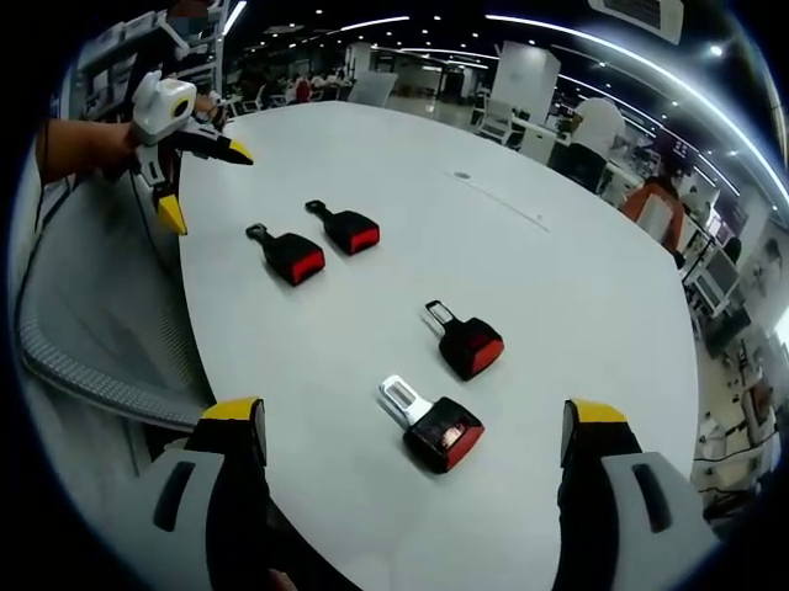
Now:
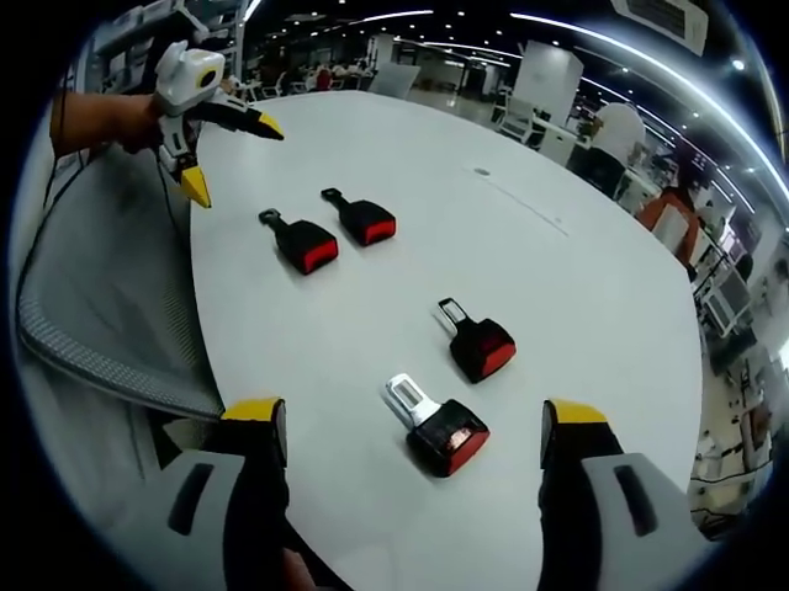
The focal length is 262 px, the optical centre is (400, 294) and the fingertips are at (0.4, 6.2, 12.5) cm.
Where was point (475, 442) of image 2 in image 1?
[470, 438]
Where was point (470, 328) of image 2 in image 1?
[457, 327]
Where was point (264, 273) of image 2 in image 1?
[253, 287]
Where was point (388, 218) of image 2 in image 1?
[372, 226]
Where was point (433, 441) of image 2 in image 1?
[429, 438]
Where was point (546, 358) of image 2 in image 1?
[535, 353]
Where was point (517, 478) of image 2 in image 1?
[515, 472]
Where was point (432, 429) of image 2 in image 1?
[426, 426]
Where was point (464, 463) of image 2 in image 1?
[460, 459]
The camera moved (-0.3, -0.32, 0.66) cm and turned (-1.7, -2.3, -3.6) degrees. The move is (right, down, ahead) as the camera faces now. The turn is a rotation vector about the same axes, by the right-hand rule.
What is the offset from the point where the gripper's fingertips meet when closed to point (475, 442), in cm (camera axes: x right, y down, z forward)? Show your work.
Match in image 1: (470, 438)
Lens distortion: too large to triangulate
Depth by eye ≈ 16.6 cm
Right of the camera ≈ 5.5 cm
Down from the camera ≈ 11.0 cm
Offset = (right, down, depth) - fingertips = (5.5, 11.0, 16.6) - (0.4, 6.2, 12.5) = (5.1, 4.8, 4.1) cm
Would closing now pinch that exact spot? no
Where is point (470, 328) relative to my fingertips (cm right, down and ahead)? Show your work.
Match in image 1: (457, 327)
Lens distortion: small
With the camera's turn undone = (457, 327) rotated by (1.7, 2.3, 3.6) degrees = (466, 323)
Parallax in y = 323 - 328 = -5 px, too small to triangulate
Depth by eye ≈ 23.9 cm
Right of the camera ≈ 6.6 cm
Down from the camera ≈ 3.1 cm
Offset = (right, down, depth) - fingertips = (6.6, 3.1, 23.9) - (0.4, 6.2, 12.5) = (6.2, -3.1, 11.4) cm
Would closing now pinch that exact spot? no
